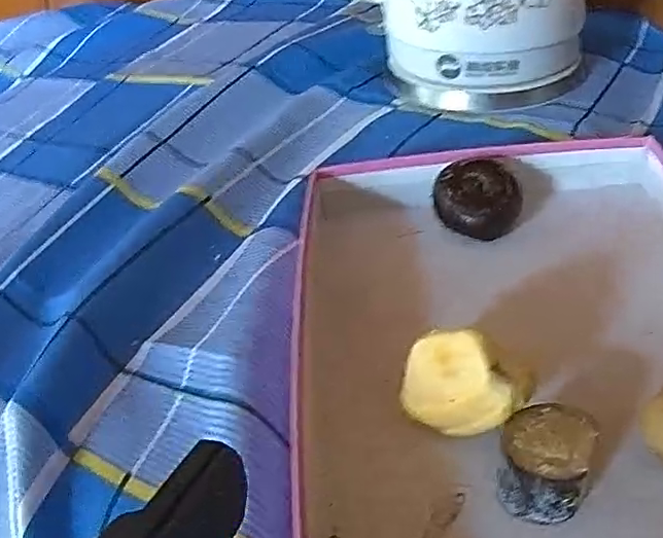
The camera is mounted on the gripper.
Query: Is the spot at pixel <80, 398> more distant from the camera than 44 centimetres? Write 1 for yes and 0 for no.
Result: 0
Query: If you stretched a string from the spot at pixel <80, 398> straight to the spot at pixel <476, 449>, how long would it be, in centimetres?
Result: 17.5
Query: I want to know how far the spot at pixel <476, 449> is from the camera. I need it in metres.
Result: 0.221
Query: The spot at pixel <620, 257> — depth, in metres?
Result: 0.282
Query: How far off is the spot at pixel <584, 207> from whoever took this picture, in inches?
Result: 12.4
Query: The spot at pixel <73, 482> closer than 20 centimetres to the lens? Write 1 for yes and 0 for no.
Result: 0
